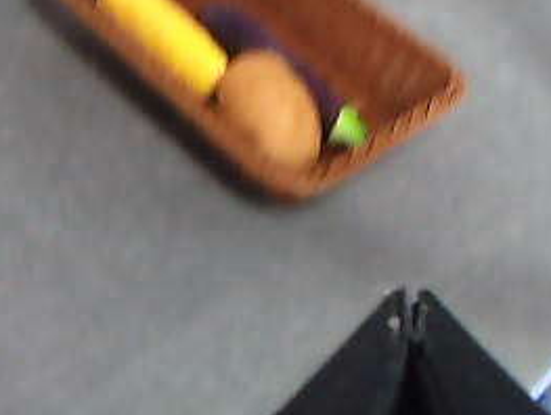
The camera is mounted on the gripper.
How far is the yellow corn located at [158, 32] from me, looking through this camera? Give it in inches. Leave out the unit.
26.4
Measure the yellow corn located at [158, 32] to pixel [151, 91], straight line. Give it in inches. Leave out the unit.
2.2
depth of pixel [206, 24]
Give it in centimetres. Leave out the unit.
73.0
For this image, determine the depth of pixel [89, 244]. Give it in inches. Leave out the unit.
24.4
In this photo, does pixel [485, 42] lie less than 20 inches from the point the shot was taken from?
No.
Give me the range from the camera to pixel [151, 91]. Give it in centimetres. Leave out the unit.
71.2
